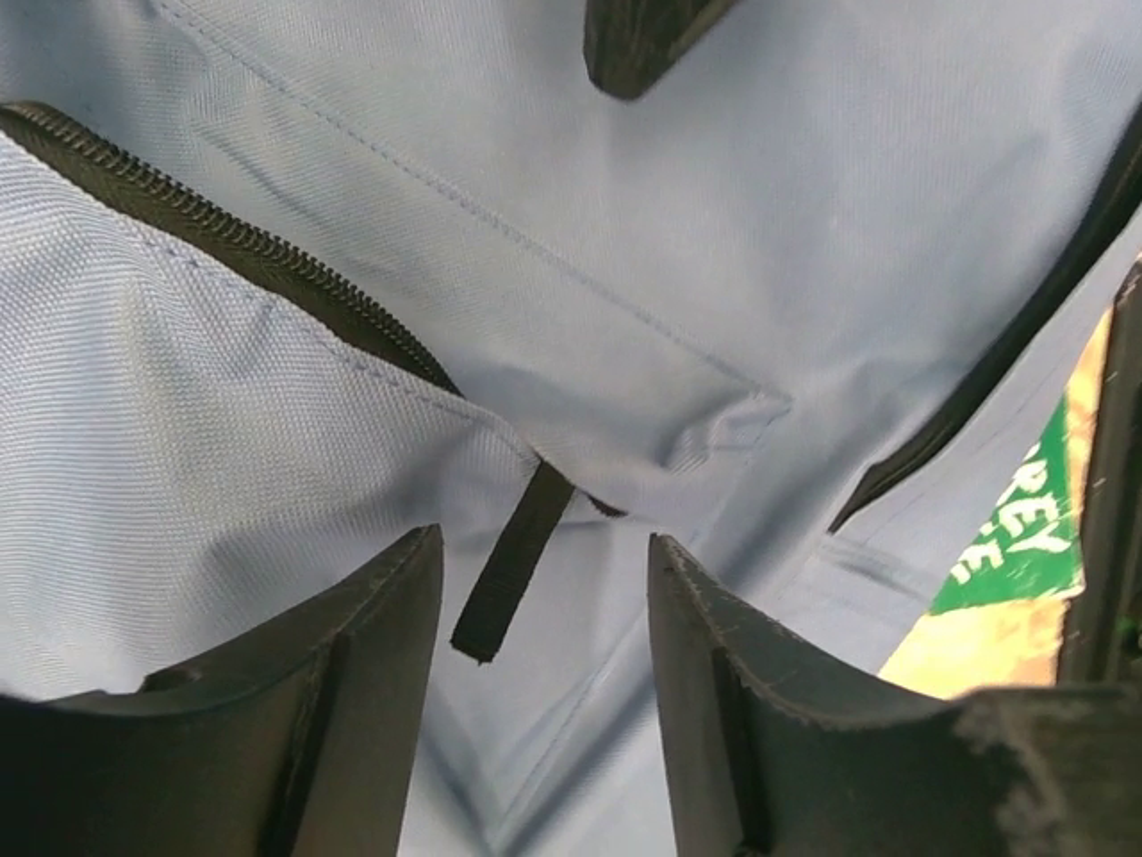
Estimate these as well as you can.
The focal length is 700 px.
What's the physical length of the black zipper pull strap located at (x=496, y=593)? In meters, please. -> 0.044 meters
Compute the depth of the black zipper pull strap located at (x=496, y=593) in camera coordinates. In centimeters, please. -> 14.0 centimeters
